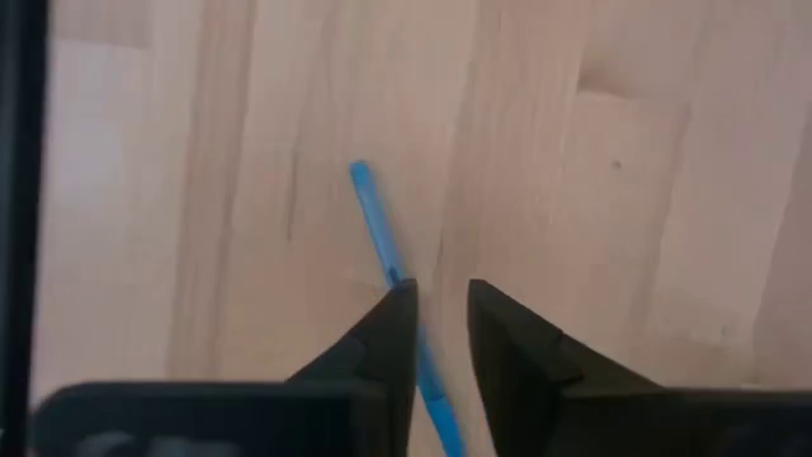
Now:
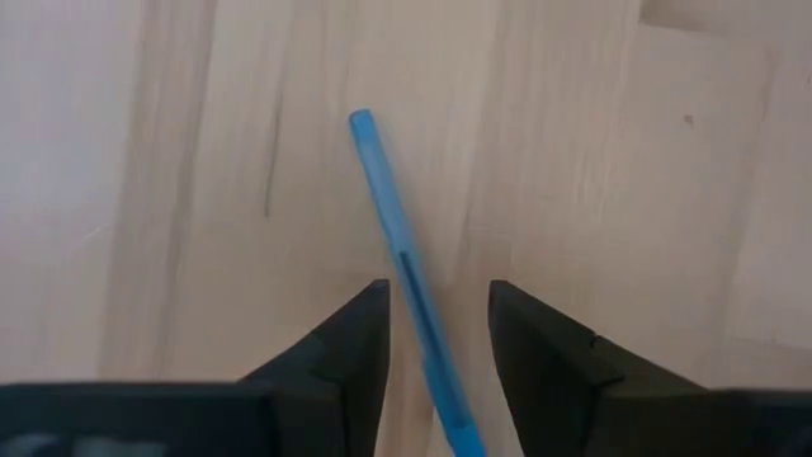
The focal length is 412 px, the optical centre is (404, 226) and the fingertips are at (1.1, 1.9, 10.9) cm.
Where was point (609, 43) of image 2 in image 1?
[554, 108]
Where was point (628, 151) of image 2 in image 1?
[568, 190]
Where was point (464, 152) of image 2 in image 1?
[438, 191]
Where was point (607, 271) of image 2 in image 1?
[550, 282]
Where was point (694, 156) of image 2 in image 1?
[622, 193]
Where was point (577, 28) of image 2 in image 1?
[528, 96]
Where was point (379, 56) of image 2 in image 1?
[372, 119]
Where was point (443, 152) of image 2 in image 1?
[421, 191]
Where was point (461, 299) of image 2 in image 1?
[438, 304]
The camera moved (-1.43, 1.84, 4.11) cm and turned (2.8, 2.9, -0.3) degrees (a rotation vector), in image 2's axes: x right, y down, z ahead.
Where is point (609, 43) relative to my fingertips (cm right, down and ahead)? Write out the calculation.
Match in image 1: (554, 108)
Lens distortion: small
With the camera's turn undone = (554, 108) rotated by (-2.8, -2.9, 0.3) degrees = (530, 132)
Parallax in y = 132 - 43 = 89 px
Pixels from centre = 132 - 226 = -94 px
Depth = (focal length * move down - pixels from centre * move ahead) / parallax = (412 * 1.84 - (-94) * 4.11) / 89 = (758.08 - (-386.34)) / 89 = 1144.42 / 89 = 12.9 cm
Right of the camera = (x - centre x) * depth / focal length = (609 - 404) * 12.9 / 412 = 6.4 cm
Down from the camera = (y - centre y) * depth / focal length = (43 - 226) * 12.9 / 412 = -5.7 cm
Offset = (right, down, depth) - fingertips = (6.4, -5.7, 12.9) - (1.1, 1.9, 10.9) = (5.3, -7.6, 2.0) cm
Would the fingertips close on that exact spot? no
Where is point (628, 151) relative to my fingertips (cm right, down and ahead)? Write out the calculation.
Match in image 1: (568, 190)
Lens distortion: small
With the camera's turn undone = (568, 190) rotated by (-2.8, -2.9, 0.3) degrees = (544, 211)
Parallax in x = 544 - 628 = -84 px
Pixels from centre = 544 - 404 = 140 px
Depth = (focal length * move right - pixels from centre * move ahead) / parallax = (412 * (-1.43) - 140 * 4.11) / (-84) = (-589.16 - 575.4) / (-84) = -1164.56 / (-84) = 13.9 cm
Right of the camera = (x - centre x) * depth / focal length = (628 - 404) * 13.9 / 412 = 7.6 cm
Down from the camera = (y - centre y) * depth / focal length = (151 - 226) * 13.9 / 412 = -2.5 cm
Offset = (right, down, depth) - fingertips = (7.6, -2.5, 13.9) - (1.1, 1.9, 10.9) = (6.5, -4.4, 3.0) cm
Would the fingertips close on that exact spot? no
